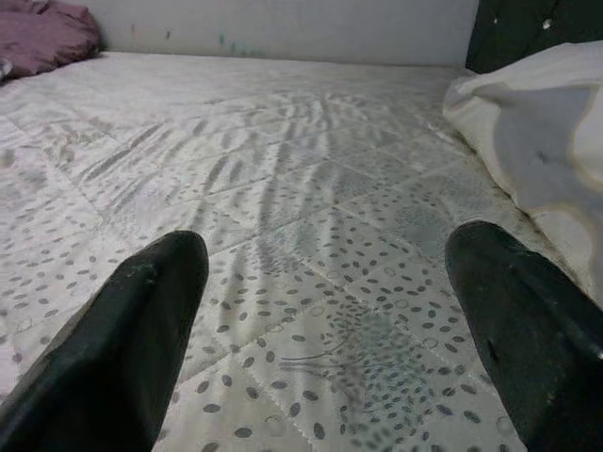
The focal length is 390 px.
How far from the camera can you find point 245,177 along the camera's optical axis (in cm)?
48.1

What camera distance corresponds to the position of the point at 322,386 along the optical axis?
0.227 m

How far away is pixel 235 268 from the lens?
0.320m

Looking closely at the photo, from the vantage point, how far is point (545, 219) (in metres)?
0.384

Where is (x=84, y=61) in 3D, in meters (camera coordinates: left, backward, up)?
(0.664, -1.170, 0.497)

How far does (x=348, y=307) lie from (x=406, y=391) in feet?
0.246

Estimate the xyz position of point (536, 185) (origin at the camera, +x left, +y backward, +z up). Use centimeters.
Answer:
(-24.4, -39.8, 4.1)

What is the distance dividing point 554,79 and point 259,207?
1.169ft

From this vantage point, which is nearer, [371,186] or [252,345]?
[252,345]

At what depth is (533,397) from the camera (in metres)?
0.068

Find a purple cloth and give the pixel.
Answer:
(43, 34)

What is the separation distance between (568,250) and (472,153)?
292 mm

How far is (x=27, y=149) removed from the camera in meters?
0.540

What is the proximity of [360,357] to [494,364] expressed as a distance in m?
0.175

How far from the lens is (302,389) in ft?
0.740

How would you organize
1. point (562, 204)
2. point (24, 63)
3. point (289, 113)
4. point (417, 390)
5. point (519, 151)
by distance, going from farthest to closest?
point (24, 63)
point (289, 113)
point (519, 151)
point (562, 204)
point (417, 390)

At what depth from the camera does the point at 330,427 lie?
20.6cm

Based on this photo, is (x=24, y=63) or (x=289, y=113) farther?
(x=24, y=63)
